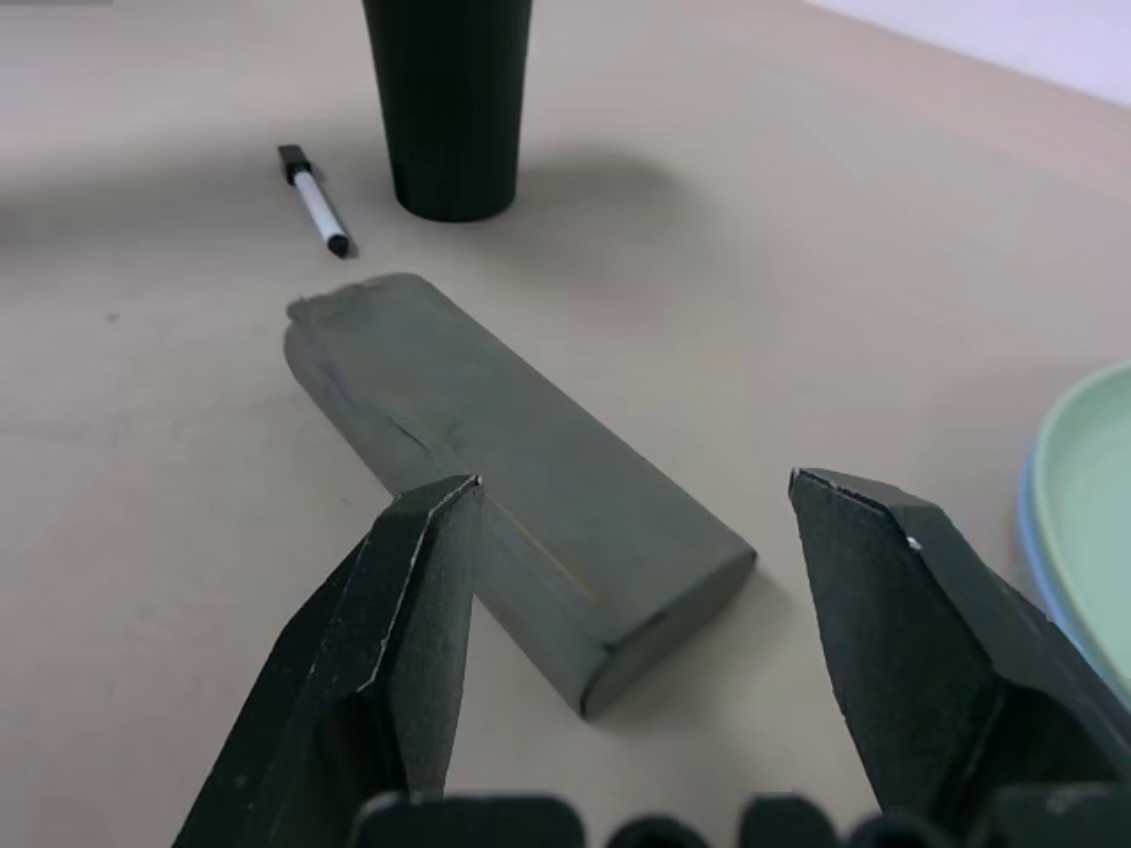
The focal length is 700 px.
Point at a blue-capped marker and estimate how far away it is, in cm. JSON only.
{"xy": [296, 166], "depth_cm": 32.2}
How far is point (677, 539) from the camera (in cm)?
15.7
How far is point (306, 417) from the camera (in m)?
0.23
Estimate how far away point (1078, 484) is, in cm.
21.0
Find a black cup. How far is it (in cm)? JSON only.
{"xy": [449, 57], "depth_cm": 25.7}
